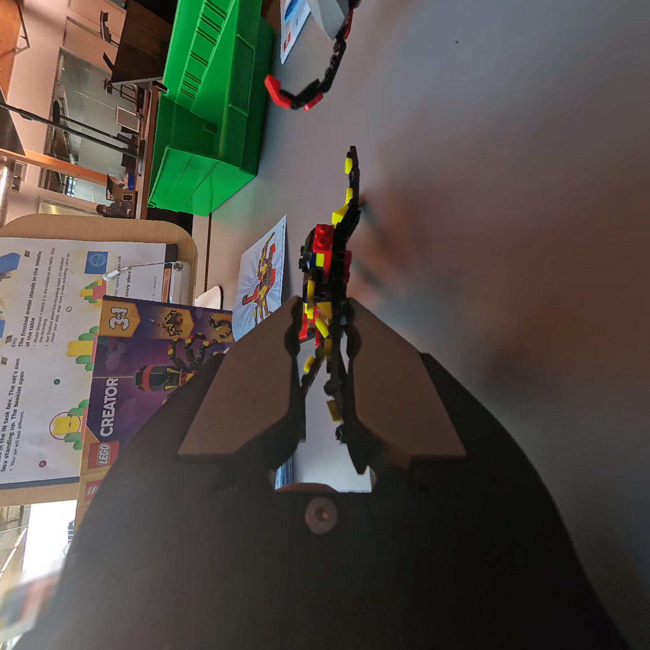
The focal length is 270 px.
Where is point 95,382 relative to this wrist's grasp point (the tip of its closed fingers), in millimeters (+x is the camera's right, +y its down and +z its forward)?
(-201, 65, 87)

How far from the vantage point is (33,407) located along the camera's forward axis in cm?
30.4

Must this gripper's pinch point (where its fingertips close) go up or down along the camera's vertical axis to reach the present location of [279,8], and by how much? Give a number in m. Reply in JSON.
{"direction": "up", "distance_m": 0.381}

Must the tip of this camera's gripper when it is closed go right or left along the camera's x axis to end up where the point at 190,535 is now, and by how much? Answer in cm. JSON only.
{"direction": "left", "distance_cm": 2.3}

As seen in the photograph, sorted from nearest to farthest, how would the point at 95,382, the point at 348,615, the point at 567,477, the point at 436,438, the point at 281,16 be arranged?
the point at 348,615
the point at 436,438
the point at 567,477
the point at 95,382
the point at 281,16

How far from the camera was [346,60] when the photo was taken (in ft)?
0.720

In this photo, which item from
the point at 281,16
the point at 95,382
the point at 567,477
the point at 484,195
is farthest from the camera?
the point at 281,16

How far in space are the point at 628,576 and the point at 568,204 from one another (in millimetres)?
121

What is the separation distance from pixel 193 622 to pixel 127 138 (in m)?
6.984

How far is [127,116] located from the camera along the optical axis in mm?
4232

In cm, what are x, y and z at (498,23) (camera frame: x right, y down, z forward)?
(8.0, -14.0, 12.6)

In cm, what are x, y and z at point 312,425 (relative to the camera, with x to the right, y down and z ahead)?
(-0.9, 7.8, 21.2)

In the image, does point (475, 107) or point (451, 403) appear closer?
point (451, 403)

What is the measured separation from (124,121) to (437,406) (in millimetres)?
6076

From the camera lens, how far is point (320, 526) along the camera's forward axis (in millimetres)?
52

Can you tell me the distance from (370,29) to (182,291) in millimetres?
312

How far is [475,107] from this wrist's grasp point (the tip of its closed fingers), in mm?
118

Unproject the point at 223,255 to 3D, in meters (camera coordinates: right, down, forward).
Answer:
(-0.166, -0.114, 0.444)

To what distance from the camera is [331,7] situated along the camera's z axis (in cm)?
14.2

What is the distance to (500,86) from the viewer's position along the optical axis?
0.123m

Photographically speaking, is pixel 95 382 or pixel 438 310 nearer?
pixel 438 310

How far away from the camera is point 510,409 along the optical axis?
0.109m

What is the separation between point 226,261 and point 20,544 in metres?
5.305

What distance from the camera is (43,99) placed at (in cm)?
472.9

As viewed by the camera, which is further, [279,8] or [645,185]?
[279,8]

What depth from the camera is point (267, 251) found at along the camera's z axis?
30.1cm

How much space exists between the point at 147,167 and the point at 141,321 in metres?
1.824
